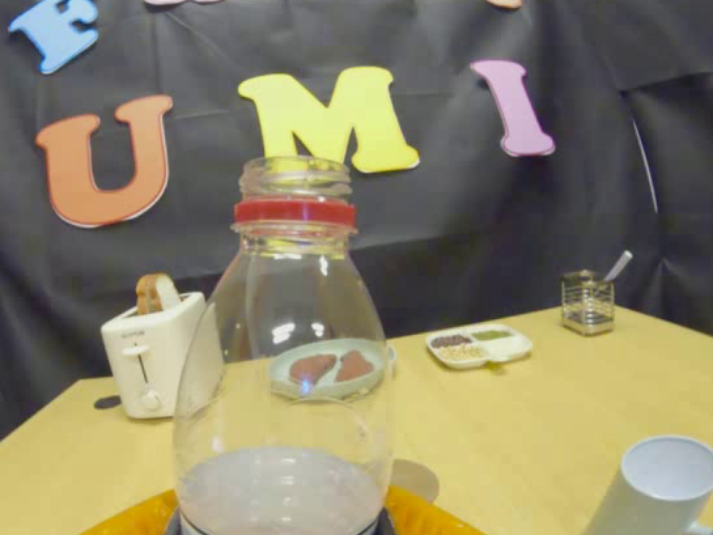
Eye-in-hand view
How far back from the lens is the toaster at x=148, y=352 (m)? A rough figure will do. Answer: 0.51 m.
Please report the distance between the lens and the wooden table at x=561, y=425. Give it in m. A rough figure will do. Answer: 0.40 m.
For this image, determine the depth of the point at x=221, y=394. Give it in m. A rough figure will do. Answer: 0.09 m.
In this picture, how far from the camera is the point at x=30, y=434 (m)? A rough figure will do. Answer: 0.45 m.
Depth-wise, which is further back, the point at x=72, y=446 or the point at x=168, y=63? Answer: The point at x=168, y=63.
